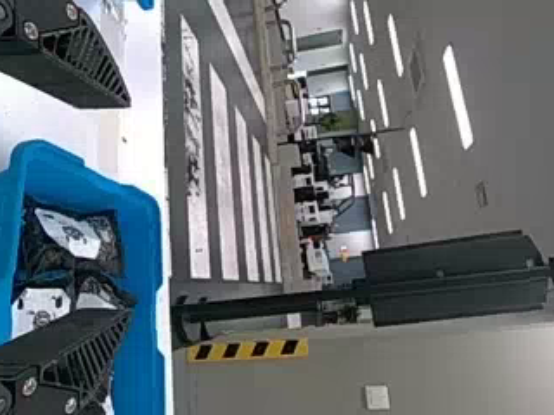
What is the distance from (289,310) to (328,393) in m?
0.84

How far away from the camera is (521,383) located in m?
2.09

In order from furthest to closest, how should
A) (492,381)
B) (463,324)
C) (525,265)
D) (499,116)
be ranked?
(499,116), (463,324), (492,381), (525,265)

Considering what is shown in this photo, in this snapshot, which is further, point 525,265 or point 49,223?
point 525,265

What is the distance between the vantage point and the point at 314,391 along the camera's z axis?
2.26 metres

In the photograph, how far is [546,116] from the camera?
2879mm

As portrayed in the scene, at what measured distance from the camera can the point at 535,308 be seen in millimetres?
1620

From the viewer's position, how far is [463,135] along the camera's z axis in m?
4.37

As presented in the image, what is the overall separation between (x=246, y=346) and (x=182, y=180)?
4.156 ft

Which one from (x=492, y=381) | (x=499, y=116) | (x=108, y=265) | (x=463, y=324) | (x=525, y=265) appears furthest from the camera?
(x=499, y=116)

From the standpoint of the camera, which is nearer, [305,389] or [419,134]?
[305,389]

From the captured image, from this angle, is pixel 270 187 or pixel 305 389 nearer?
pixel 305 389

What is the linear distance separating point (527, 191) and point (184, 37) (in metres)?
3.24

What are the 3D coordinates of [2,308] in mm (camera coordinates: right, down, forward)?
(-204, 75, 271)

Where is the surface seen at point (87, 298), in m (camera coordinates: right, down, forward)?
(-0.205, 0.098, 0.399)

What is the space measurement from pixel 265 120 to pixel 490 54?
4267 millimetres

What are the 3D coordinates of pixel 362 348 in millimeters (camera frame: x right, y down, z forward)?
(513, 850, 2277)

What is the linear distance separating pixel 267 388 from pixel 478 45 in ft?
12.54

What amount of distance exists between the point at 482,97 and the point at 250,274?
3155mm

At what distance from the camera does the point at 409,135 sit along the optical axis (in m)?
7.00

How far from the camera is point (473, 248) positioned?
65.69 inches

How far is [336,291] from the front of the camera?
162.8 centimetres

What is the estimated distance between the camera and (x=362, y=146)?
716.5 centimetres
